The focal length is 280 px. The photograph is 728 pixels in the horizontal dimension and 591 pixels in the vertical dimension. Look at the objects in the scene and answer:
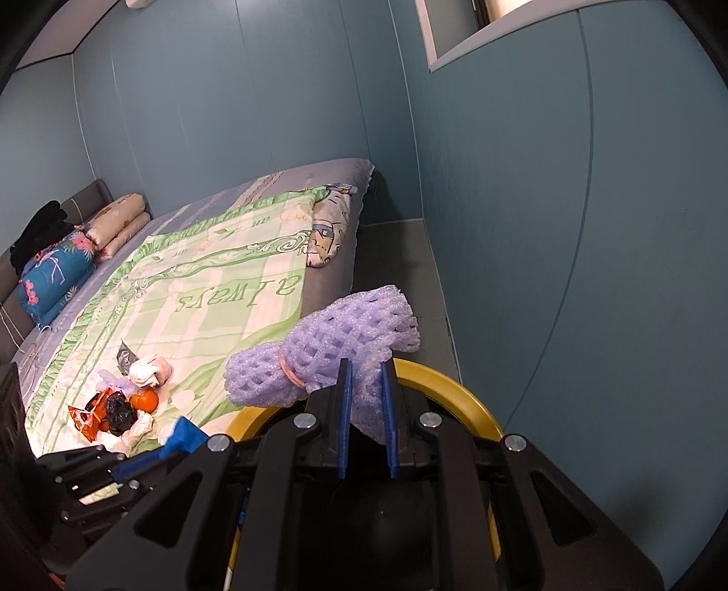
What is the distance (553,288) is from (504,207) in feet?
0.535

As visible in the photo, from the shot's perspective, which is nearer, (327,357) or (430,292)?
(327,357)

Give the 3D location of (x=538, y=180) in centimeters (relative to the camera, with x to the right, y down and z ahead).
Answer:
(18.0, -12.0, 23.3)

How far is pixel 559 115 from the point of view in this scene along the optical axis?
0.156m

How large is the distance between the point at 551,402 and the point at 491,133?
365 millimetres

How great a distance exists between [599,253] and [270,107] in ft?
5.730

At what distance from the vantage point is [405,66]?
106.0 centimetres

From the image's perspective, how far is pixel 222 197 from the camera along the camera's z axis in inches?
56.77

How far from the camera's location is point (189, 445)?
13.8 cm

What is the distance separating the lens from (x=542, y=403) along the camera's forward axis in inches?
10.57

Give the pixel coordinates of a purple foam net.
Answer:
(318, 346)

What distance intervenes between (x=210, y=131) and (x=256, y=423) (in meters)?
1.878

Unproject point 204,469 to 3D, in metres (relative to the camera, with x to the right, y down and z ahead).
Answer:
(-0.044, 0.047, 0.056)

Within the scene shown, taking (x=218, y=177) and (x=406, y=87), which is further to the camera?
(x=218, y=177)

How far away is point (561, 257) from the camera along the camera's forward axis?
0.217 meters

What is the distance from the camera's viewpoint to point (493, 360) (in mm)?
486

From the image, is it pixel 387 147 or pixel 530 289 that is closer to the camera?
pixel 530 289

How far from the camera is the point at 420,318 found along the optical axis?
3.519 feet
